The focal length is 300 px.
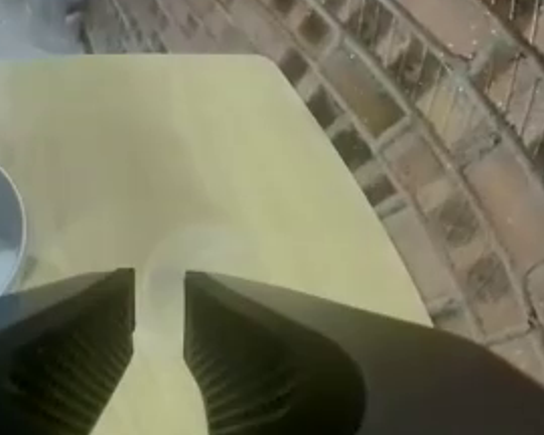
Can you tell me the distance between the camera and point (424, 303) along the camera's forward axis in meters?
0.377

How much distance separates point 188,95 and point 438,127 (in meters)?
0.259

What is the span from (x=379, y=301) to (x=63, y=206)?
31.0 cm

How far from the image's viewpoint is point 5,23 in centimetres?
81.1

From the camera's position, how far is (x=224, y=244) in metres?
0.256

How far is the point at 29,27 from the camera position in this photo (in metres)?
0.836

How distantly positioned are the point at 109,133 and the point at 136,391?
19.7cm

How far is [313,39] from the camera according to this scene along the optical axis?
1.166ft

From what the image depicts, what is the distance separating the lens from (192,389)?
202 millimetres

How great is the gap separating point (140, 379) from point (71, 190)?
0.140 meters

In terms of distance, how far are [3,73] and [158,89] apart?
0.156 metres

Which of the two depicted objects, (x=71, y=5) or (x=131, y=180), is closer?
(x=131, y=180)

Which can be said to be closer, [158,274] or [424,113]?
[158,274]

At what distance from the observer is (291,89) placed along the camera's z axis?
0.399 metres

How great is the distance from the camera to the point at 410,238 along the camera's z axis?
0.367 metres

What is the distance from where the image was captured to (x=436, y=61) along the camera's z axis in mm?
278

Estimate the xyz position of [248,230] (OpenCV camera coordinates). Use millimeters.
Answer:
(-20, 12, 274)

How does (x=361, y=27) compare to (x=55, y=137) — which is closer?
(x=55, y=137)

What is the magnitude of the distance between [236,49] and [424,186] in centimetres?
33.9

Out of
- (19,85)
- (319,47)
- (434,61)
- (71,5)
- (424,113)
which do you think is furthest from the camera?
(71,5)

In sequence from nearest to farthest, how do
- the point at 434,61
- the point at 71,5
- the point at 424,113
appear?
the point at 434,61 → the point at 424,113 → the point at 71,5

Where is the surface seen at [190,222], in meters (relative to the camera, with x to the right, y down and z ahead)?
(-0.064, 0.006, 0.243)

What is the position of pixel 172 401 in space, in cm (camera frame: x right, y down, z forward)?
(-5.6, 12.4, 19.2)
